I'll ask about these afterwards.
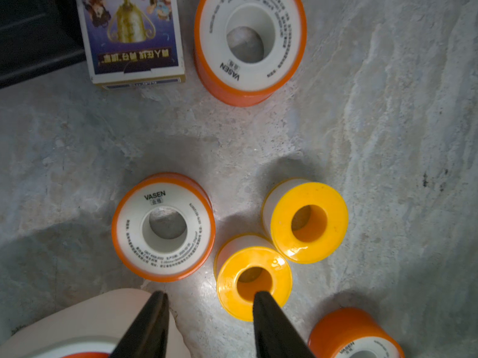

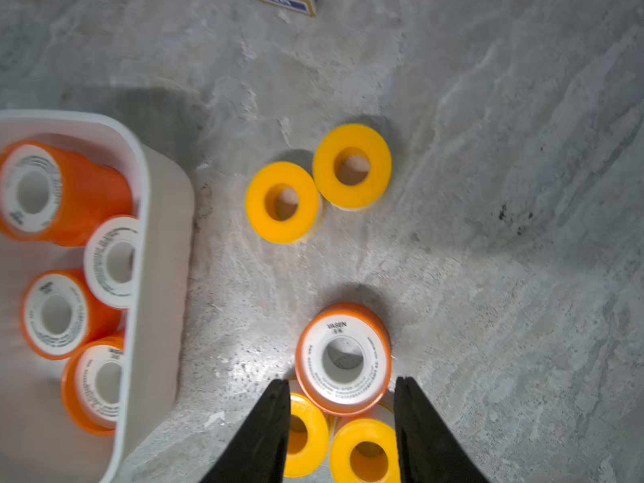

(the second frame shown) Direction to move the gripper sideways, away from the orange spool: right.
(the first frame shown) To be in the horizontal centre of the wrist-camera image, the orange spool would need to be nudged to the left.
